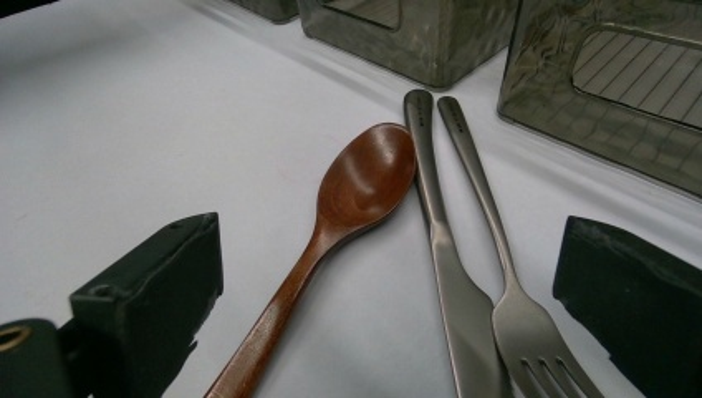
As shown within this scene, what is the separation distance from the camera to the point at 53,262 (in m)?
0.177

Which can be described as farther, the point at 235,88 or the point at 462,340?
the point at 235,88

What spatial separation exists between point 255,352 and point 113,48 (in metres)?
0.346

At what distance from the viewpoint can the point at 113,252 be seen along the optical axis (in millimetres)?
176

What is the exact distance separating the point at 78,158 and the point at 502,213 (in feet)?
0.842

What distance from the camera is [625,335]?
7.1 cm

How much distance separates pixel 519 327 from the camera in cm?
12.6

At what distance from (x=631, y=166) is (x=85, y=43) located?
460 mm

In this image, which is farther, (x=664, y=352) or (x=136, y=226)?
(x=136, y=226)

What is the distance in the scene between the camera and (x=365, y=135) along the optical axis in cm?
18.2

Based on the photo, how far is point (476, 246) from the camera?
153mm

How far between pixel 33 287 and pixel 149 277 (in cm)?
16.3

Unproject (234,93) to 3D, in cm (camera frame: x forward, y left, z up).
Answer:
(25.9, 8.4, 7.6)

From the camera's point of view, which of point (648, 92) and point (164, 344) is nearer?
point (164, 344)

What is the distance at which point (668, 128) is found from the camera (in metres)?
0.148

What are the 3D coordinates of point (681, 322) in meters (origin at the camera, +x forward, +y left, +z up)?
(0.060, -0.056, -0.021)

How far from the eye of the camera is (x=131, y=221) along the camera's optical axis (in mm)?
189

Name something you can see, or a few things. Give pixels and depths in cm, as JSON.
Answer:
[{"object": "wooden spoon", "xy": [331, 231], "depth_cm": 15.4}, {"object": "knife", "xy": [444, 249], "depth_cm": 15.1}, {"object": "fork", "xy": [505, 274], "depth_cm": 14.1}]
